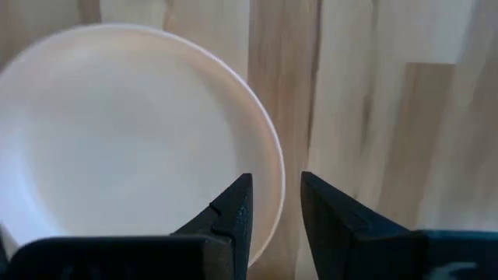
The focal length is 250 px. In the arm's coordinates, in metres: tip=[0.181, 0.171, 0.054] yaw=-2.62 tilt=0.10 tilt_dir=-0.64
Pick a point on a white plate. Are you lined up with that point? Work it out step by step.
White plate: at (137, 127)
Going straight down, the gripper lands at: (273, 142)
Offset right in the image: about -0.092 m
Offset up in the image: about 0.010 m
Image right, in the arm's axes = (cos(yaw), sin(yaw)) = (cos(-2.62), sin(-2.62)) = (-0.867, -0.498)
Image up, in the arm's axes = (-sin(yaw), cos(yaw)) = (0.498, -0.867)
Move = offset right * image right + offset up * image up = -0.092 * (-0.867, -0.498) + 0.010 * (0.498, -0.867) = (0.085, 0.037) m
Goal = tip + move = (0.181, 0.171) + (0.085, 0.037) = (0.266, 0.208) m
Length of the move = sqrt(0.085^2 + 0.037^2) = 0.093 m
Lined up (within 0.02 m)? 0.093 >= 0.02, so no
